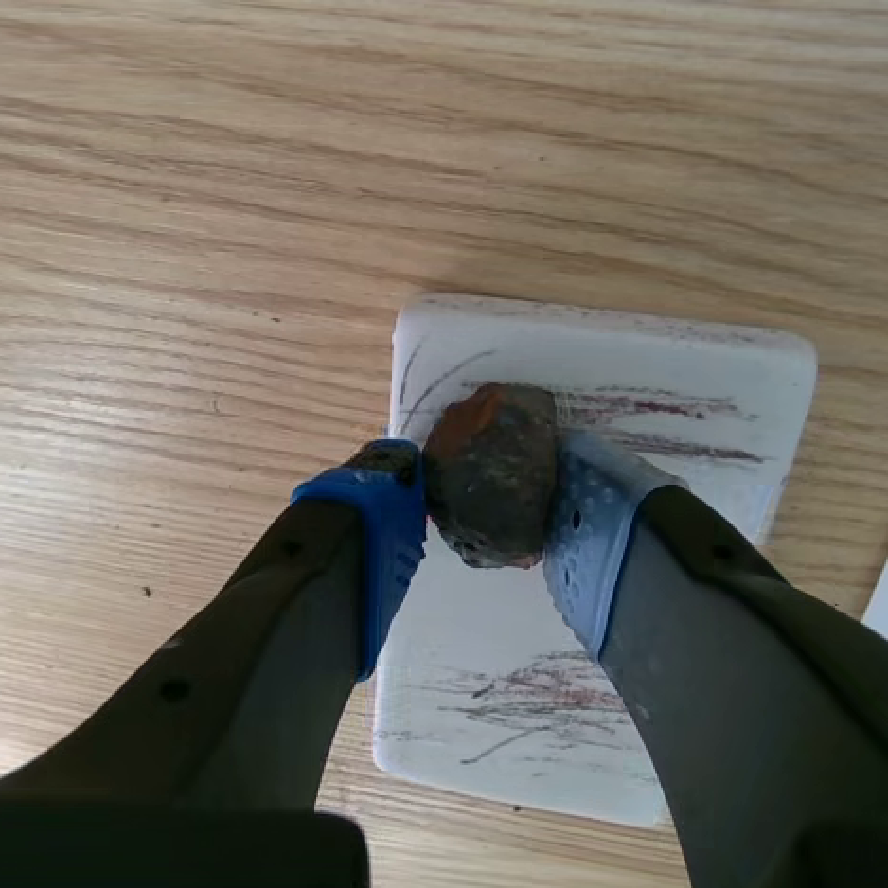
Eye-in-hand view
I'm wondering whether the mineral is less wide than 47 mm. yes
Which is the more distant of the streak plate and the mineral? the mineral
